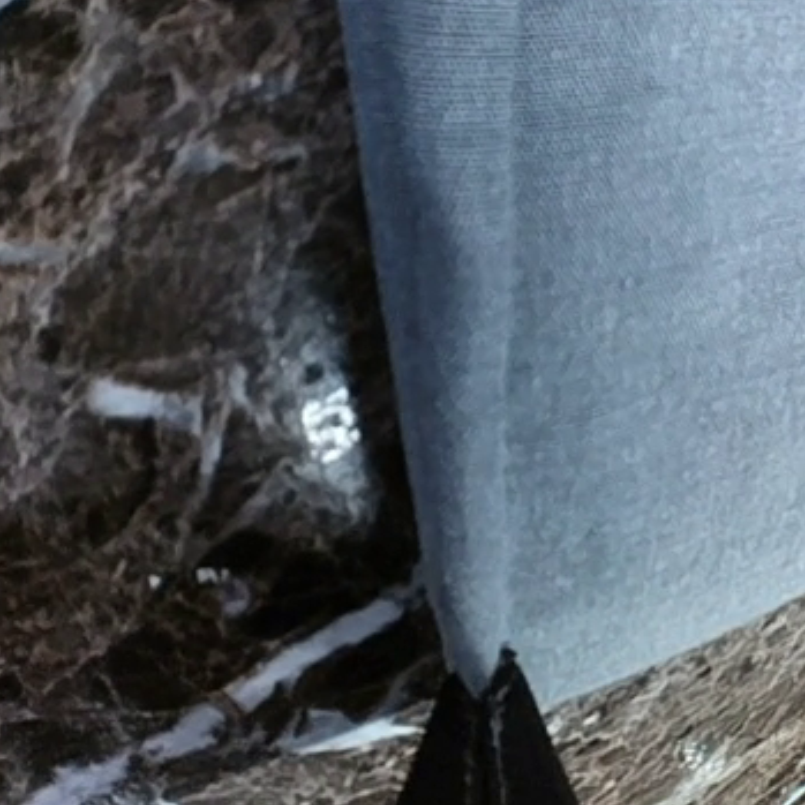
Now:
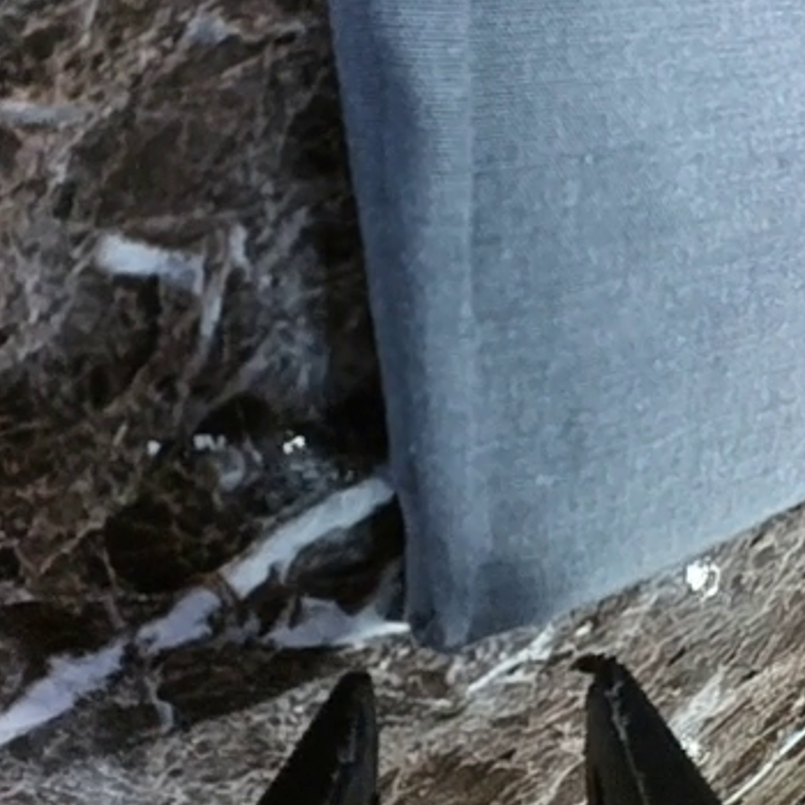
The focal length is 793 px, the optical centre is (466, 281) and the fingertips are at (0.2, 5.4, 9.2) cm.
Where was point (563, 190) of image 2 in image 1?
[600, 315]
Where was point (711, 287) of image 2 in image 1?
[746, 399]
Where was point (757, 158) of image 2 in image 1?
[803, 267]
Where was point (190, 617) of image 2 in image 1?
[195, 730]
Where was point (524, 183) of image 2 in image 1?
[559, 310]
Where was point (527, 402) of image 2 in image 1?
[549, 514]
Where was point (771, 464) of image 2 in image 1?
[792, 557]
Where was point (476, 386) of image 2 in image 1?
[505, 508]
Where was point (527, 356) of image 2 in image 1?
[553, 475]
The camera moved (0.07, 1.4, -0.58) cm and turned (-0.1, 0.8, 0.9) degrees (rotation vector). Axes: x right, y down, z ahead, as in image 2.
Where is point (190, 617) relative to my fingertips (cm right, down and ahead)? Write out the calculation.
Match in image 1: (195, 730)
Lens distortion: too large to triangulate
Depth by eye ≈ 8.8 cm
Right of the camera ≈ -3.4 cm
Down from the camera ≈ 4.1 cm
From the fingertips = (right, down, depth) − fingertips = (-3.4, 4.1, 8.8) − (0.2, 5.4, 9.2) = (-3.6, -1.3, -0.4) cm
Between the fingers? maybe
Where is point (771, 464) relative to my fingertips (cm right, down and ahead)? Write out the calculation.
Match in image 1: (792, 557)
Lens distortion: too large to triangulate
Depth by eye ≈ 11.0 cm
Right of the camera ≈ 4.5 cm
Down from the camera ≈ 2.7 cm
From the fingertips = (right, down, depth) − fingertips = (4.5, 2.7, 11.0) − (0.2, 5.4, 9.2) = (4.3, -2.7, 1.8) cm
Between the fingers? no
